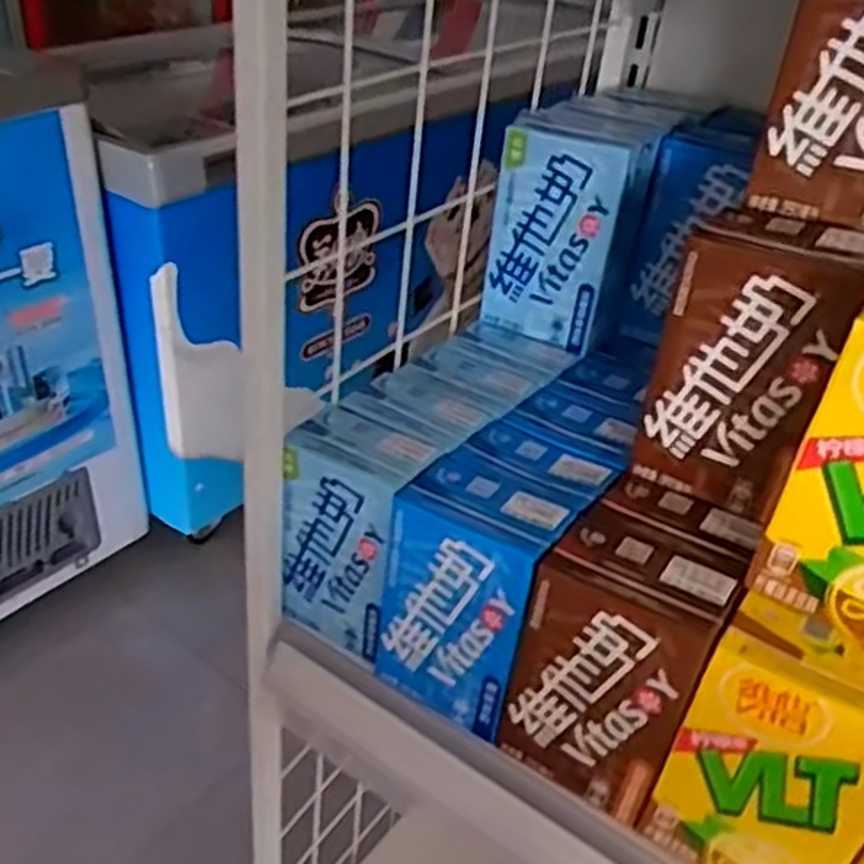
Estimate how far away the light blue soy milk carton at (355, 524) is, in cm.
40.6
